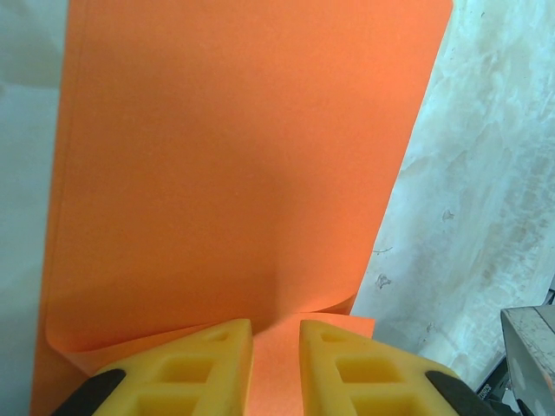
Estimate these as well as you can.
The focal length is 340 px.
Input: From the camera's point of view, is the point at x=268, y=185 or the point at x=408, y=346 farther away?
A. the point at x=268, y=185
B. the point at x=408, y=346
Output: B
Input: From the camera's point of view, is the point at x=350, y=64 or the point at x=184, y=87 farther away?
A. the point at x=184, y=87
B. the point at x=350, y=64
Output: B
Input: If you measured straight from the point at x=268, y=185 to the point at x=356, y=53 with a ruler, what would you get?
A. 66 millimeters
B. 104 millimeters
C. 27 millimeters
D. 42 millimeters
Output: D
Input: What's the straight distance from the point at x=350, y=64 over to the point at x=408, y=346?
A. 76 millimeters
B. 152 millimeters
Output: B
Input: Say the depth of the point at x=228, y=128.
A. 136 millimeters
B. 69 millimeters
Output: B
Input: What depth would a depth sensor at the camera report for the point at x=356, y=53?
A. 167 millimeters
B. 88 millimeters
Output: B
Input: how far apart the point at x=330, y=345 and the point at x=184, y=87
A. 117 millimeters
B. 447 millimeters
C. 60 millimeters
D. 229 millimeters
Output: C
